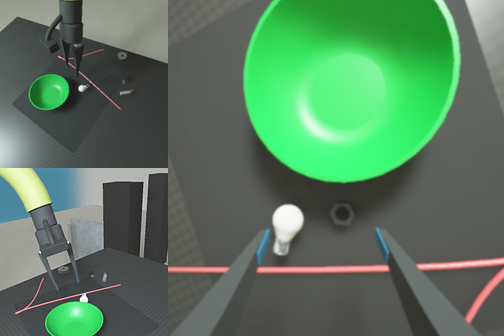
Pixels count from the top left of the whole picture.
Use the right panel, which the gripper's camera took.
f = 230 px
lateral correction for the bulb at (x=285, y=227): left: 30 millimeters
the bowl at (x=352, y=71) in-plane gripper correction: right: 25 millimeters, up: 97 millimeters
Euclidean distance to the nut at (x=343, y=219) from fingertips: 73 millimeters
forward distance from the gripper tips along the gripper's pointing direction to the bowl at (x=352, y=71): 96 millimeters
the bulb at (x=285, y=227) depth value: 193 millimeters
